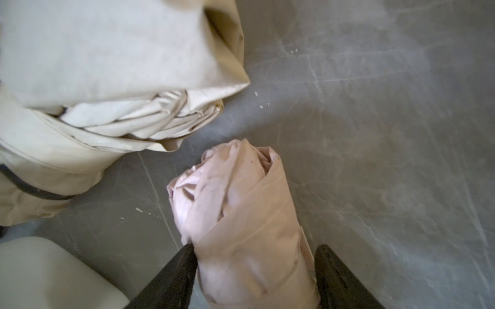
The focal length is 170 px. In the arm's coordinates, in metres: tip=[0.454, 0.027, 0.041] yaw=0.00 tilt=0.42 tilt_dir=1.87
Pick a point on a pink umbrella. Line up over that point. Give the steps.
Pink umbrella: at (241, 214)
Where the gripper would land: (253, 254)
Offset right in the picture ≈ -0.003 m
Offset up in the picture ≈ 0.026 m
Picture right, in the arm's axes = (cos(yaw), sin(yaw)) = (cos(0.00), sin(0.00)) = (1.000, 0.000)
Picture up, in the arm's axes = (-sin(yaw), cos(yaw)) = (0.000, 1.000)
Move = offset right × picture right + offset up × picture up = -0.003 × (1.000, 0.000) + 0.026 × (0.000, 1.000) = (-0.003, 0.026) m
Goal = tip + move = (0.454, 0.027) + (-0.003, 0.026) = (0.451, 0.053) m
Length of the move = √((-0.003)² + 0.026²) = 0.026 m
Lined up before the move (within 0.02 m)? 0.026 ≥ 0.02, so no
